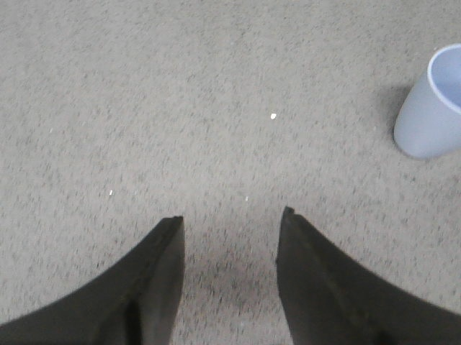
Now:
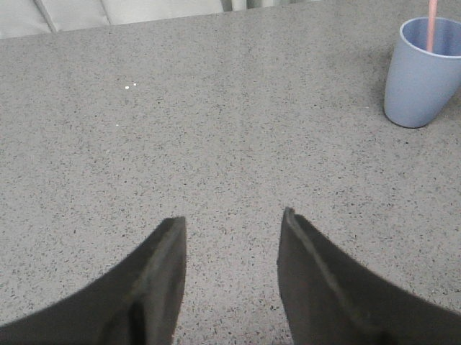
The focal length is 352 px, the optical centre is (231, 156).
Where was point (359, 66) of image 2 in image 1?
[369, 64]
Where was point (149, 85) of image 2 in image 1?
[124, 88]
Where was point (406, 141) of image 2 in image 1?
[413, 177]
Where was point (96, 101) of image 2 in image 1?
[62, 111]
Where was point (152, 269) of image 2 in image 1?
on the gripper
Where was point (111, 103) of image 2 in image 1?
[80, 113]
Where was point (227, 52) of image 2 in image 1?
[215, 38]
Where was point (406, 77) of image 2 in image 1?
[426, 120]
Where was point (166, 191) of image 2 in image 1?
hidden
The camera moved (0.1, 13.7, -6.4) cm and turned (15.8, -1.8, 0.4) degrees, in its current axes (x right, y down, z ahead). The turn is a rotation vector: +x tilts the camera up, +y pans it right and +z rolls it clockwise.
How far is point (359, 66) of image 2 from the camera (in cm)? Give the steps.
In image 1: (369, 64)
Lens distortion: small
With the camera's turn undone = (369, 64) rotated by (-15.8, 1.8, -0.4) degrees = (377, 162)
Shift in y = 162 - 66 = 96 px
Pixels from centre = 162 - 156 = 6 px
Depth = (focal length * move down - pixels from centre * move ahead) / shift = (352 * 13.7 - 6 * (-6.4)) / 96 = (4822.4 - (-38.4)) / 96 = 4860.8 / 96 = 50.6 cm
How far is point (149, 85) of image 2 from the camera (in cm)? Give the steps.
In image 1: (124, 88)
Lens distortion: small
With the camera's turn undone = (124, 88) rotated by (-15.8, 1.8, -0.4) degrees = (137, 187)
Shift in y = 187 - 85 = 102 px
Pixels from centre = 187 - 156 = 31 px
Depth = (focal length * move down - pixels from centre * move ahead) / shift = (352 * 13.7 - 31 * (-6.4)) / 102 = (4822.4 - (-198.4)) / 102 = 5020.8 / 102 = 49.2 cm
